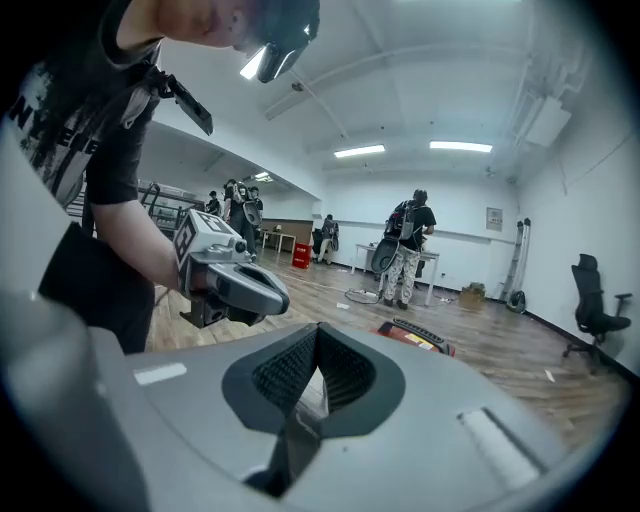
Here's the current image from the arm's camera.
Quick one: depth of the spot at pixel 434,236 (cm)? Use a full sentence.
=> The camera sees the spot at pixel 434,236 at a depth of 332.8 cm.
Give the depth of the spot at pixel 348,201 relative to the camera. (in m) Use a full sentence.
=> The camera is separated from the spot at pixel 348,201 by 4.446 m.
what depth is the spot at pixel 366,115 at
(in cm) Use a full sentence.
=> Measured from the camera, the spot at pixel 366,115 is 227.0 cm away.
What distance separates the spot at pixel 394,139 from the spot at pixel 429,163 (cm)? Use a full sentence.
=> A string stretched from the spot at pixel 394,139 to the spot at pixel 429,163 would measure 123.8 cm.
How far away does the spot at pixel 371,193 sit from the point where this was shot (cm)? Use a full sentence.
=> Relative to the camera, the spot at pixel 371,193 sits at a depth of 410.0 cm.
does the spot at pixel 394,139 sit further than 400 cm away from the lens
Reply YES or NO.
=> NO
